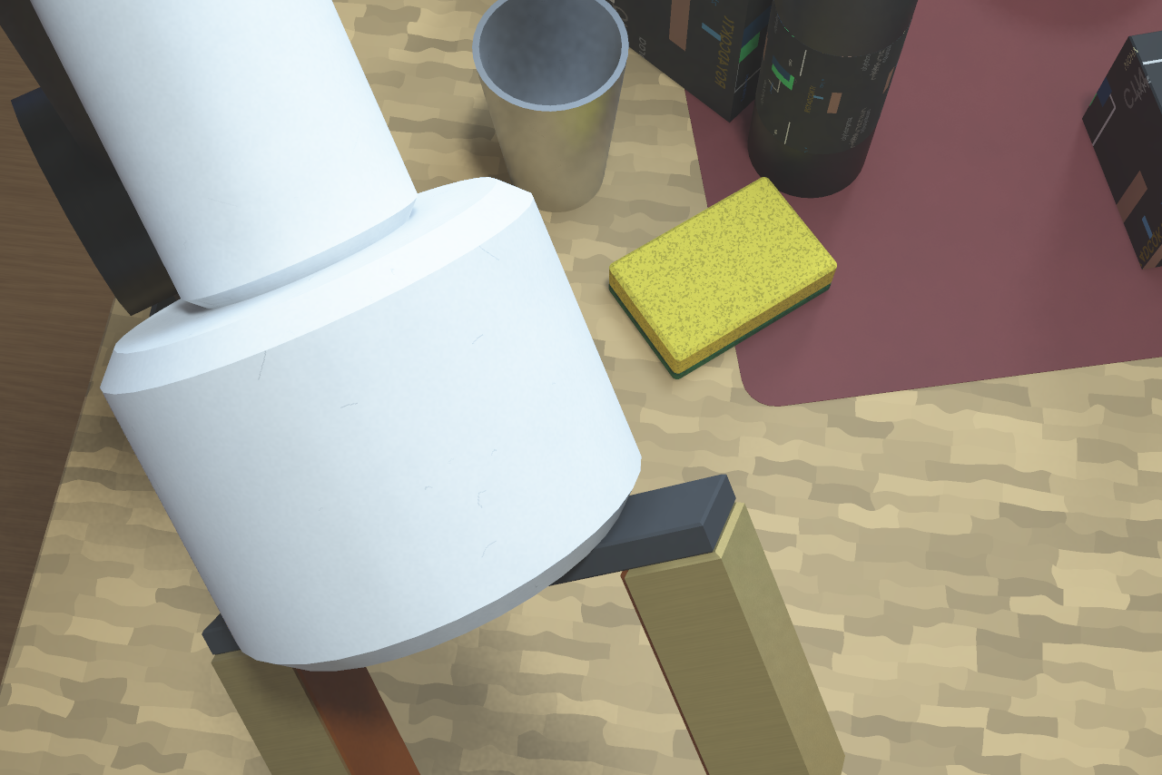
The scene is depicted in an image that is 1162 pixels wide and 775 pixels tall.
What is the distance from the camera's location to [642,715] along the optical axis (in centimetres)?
58.7

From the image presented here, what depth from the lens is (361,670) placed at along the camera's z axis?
293 mm

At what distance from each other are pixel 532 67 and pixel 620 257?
100 millimetres

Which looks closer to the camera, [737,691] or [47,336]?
[737,691]

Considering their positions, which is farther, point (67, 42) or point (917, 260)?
point (917, 260)

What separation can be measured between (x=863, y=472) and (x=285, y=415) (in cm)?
45.4

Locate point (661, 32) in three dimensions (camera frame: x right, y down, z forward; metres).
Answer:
(0.040, -0.178, 0.687)

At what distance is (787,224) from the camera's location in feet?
2.138

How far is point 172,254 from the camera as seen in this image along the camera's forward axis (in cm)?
23.0

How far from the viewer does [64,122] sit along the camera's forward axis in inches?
16.98

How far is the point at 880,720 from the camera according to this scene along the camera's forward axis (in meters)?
0.585

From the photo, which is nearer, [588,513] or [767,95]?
[588,513]

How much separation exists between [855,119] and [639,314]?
132 mm

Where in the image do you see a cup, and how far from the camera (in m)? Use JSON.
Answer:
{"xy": [553, 73], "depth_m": 0.660}

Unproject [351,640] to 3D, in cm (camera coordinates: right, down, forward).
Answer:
(-3.7, 4.1, 22.4)

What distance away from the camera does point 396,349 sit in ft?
0.694

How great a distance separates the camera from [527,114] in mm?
592

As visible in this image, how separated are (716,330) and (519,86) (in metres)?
0.152
